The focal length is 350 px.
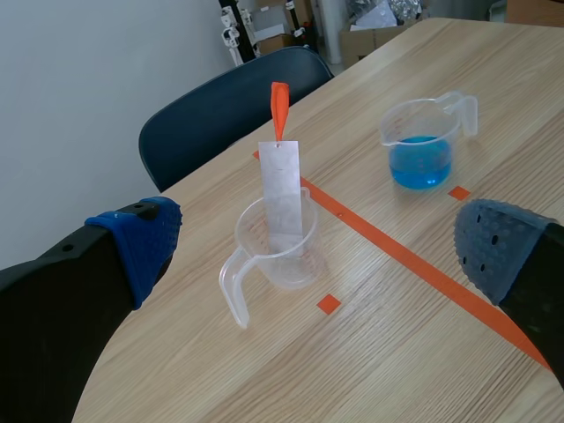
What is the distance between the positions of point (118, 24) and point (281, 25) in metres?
1.372

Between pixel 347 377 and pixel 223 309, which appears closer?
pixel 347 377

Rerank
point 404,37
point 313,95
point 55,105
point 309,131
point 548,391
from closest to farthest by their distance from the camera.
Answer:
point 548,391 → point 309,131 → point 313,95 → point 404,37 → point 55,105

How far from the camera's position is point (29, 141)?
977mm

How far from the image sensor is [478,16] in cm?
214.8

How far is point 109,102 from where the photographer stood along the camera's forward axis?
120.7 centimetres

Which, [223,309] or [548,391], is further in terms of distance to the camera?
[223,309]

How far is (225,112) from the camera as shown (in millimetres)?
737

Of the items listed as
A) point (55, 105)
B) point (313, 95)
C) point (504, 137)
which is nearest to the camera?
point (504, 137)

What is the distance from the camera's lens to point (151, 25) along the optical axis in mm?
1357

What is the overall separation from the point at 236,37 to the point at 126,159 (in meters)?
0.935

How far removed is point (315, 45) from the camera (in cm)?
242.3

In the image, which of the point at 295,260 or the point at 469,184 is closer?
the point at 295,260

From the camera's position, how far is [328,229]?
45.9 centimetres

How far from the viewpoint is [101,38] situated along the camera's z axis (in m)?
1.167

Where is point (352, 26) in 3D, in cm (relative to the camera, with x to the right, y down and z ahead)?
(41.7, -118.8, 213.8)

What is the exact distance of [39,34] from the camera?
0.994 metres

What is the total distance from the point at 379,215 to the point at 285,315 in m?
0.175

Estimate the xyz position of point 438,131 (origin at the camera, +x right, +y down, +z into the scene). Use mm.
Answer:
(204, -114, 458)

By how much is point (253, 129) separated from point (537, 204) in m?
0.551

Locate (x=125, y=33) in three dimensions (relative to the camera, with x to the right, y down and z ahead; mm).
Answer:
(-582, -672, 1253)

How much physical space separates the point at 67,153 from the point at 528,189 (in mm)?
1191

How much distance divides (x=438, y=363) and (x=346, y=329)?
3.56 inches
